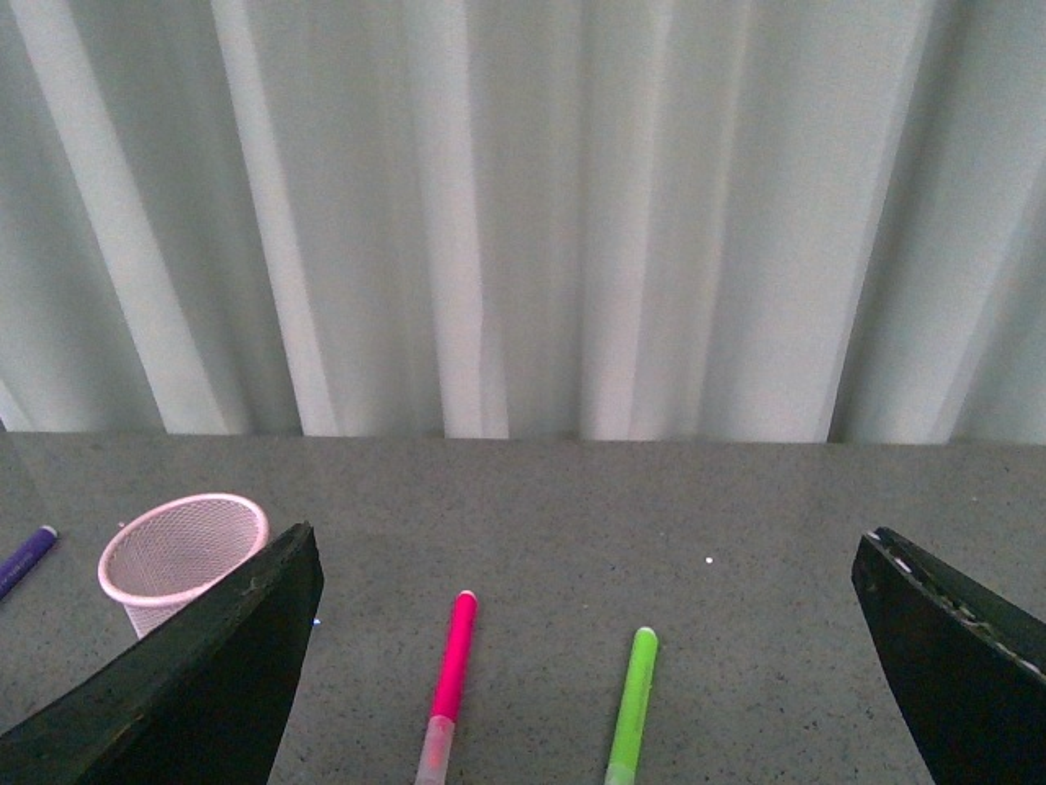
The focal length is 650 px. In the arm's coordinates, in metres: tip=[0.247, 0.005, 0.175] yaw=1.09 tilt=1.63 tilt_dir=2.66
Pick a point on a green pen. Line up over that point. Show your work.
Green pen: at (644, 645)
Where the gripper would land: below the picture
Offset right in the picture ≈ 0.061 m
Offset up in the picture ≈ 0.221 m
Picture right, in the arm's axes = (cos(yaw), sin(yaw)) = (cos(1.09), sin(1.09)) = (0.462, 0.887)
Picture up, in the arm's axes = (-sin(yaw), cos(yaw)) = (-0.887, 0.462)
Move = offset right * picture right + offset up * picture up = 0.061 * (0.462, 0.887) + 0.221 * (-0.887, 0.462) = (-0.168, 0.156) m
Target = tip + move = (0.247, 0.005) + (-0.168, 0.156) = (0.079, 0.161) m
Distance to move = sqrt((-0.168)^2 + 0.156^2) = 0.229 m
Lined up before moving (within 0.02 m)? 0.229 >= 0.02, so no
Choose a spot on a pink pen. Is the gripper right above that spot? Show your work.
Pink pen: at (460, 638)
Where the gripper would land: below the picture
Offset right in the picture ≈ -0.057 m
Offset up in the picture ≈ 0.226 m
Picture right, in the arm's axes = (cos(yaw), sin(yaw)) = (cos(1.09), sin(1.09)) = (0.462, 0.887)
Picture up, in the arm's axes = (-sin(yaw), cos(yaw)) = (-0.887, 0.462)
Move = offset right * picture right + offset up * picture up = -0.057 * (0.462, 0.887) + 0.226 * (-0.887, 0.462) = (-0.227, 0.054) m
Target = tip + move = (0.247, 0.005) + (-0.227, 0.054) = (0.020, 0.059) m
Distance to move = sqrt((-0.227)^2 + 0.054^2) = 0.233 m
Lined up (within 0.02 m)? 0.233 >= 0.02, so no
